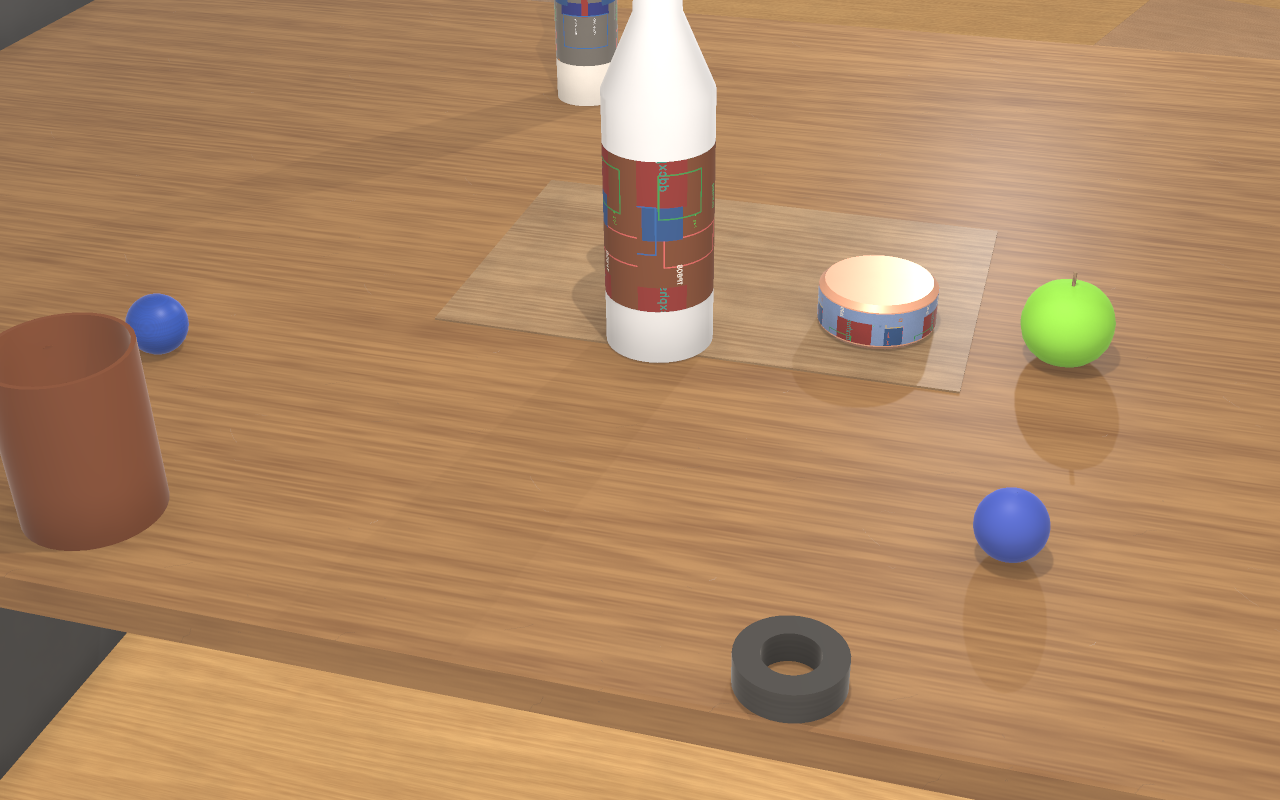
(1) Which one is deeper in the image, the mug at (79, 432) or the can at (877, 302)? Reply in plain English.
Solution: The can, by depth.
(2) How much distance separates the camera from the ball at (158, 323), in cm? A rough figure will do. Reply in plain English.
Solution: Looks like 106 centimeters.
(3) What's the depth of pixel (777, 23) in this frame, in cm? A rough figure will do. Reply in plain English.
Solution: Estimated at 168 centimeters.
(4) Give the depth of pixel (1002, 670) relative to the camera. In cm, please. A rough figure will do. Reply in plain English.
Solution: 80 centimeters.
(5) What's the distance from my viewpoint to pixel (250, 500), in cm? A rough figure will do. Reply in plain English.
Solution: It's about 94 centimeters away.
(6) How much further from the camera does pixel (616, 387) appear to be than pixel (519, 590), in cm? A rough figure will do. Reply in plain English.
Solution: Looks like 18 centimeters.
(7) Find the distance between pixel (1273, 423) and the camera. In cm, please. A rough figure will do. Reply in plain English.
Solution: About 100 centimeters from the camera.
(8) For the log: distance between the can at (877, 302) and pixel (416, 333), in cm? A rough figure will do. Reply in plain English.
Solution: approx 33 centimeters
